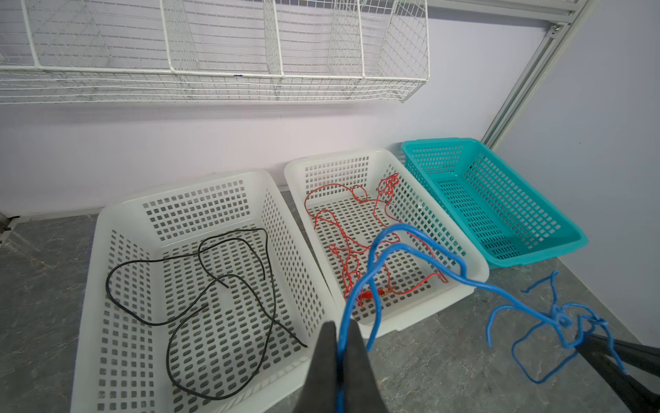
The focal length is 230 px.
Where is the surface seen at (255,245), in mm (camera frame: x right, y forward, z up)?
(-156, 461, -80)

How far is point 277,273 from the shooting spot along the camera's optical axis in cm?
42.7

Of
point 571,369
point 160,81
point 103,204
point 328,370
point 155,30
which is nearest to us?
point 328,370

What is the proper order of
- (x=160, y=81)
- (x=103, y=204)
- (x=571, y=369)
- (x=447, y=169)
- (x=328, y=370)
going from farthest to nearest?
1. (x=447, y=169)
2. (x=103, y=204)
3. (x=571, y=369)
4. (x=160, y=81)
5. (x=328, y=370)

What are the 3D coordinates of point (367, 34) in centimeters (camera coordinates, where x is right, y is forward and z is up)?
(6.2, 43.6, 29.4)

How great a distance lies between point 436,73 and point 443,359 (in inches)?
21.48

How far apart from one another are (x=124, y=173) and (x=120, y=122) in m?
0.107

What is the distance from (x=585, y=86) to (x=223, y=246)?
847mm

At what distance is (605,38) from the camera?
18.96 inches

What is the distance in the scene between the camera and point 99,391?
0.766ft

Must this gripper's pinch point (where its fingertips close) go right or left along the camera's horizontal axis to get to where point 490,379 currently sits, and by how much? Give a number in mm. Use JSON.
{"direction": "right", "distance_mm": 247}

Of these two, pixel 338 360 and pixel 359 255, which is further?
pixel 359 255

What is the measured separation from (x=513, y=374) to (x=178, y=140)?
714mm

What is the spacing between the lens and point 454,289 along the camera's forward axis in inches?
13.56

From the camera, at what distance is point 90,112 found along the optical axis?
39.2 centimetres

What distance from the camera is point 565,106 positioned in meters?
0.556

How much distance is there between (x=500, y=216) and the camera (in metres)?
0.598

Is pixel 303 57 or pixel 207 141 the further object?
pixel 207 141

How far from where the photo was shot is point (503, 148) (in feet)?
2.323

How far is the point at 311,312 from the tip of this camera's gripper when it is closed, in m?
0.267

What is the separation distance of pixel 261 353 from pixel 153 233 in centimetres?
27.8

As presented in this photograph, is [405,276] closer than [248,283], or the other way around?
[248,283]

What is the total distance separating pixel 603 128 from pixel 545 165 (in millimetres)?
125

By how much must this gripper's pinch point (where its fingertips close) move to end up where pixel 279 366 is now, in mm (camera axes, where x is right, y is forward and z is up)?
(-79, 243, -171)

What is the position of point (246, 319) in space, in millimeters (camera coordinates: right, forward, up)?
(-141, 372, -174)

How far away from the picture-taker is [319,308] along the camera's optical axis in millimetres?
321

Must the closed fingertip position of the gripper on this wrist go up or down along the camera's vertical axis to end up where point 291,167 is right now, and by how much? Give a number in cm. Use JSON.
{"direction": "up", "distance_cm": 11.9}
